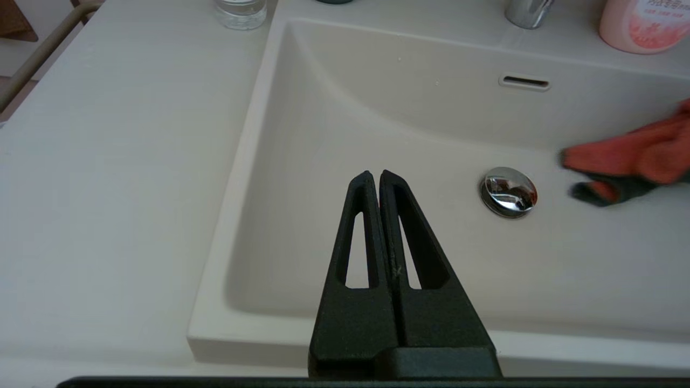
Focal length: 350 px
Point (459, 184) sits 0.449 m from the camera.
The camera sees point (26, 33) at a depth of 0.584 m.
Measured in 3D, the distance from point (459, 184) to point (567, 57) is 0.197 m.
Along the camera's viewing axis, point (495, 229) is 0.418 m out.
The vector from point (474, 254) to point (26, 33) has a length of 0.793 m.
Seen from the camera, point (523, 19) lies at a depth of 0.430 m.
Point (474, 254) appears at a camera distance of 0.395 m.
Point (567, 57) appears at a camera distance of 0.414 m.
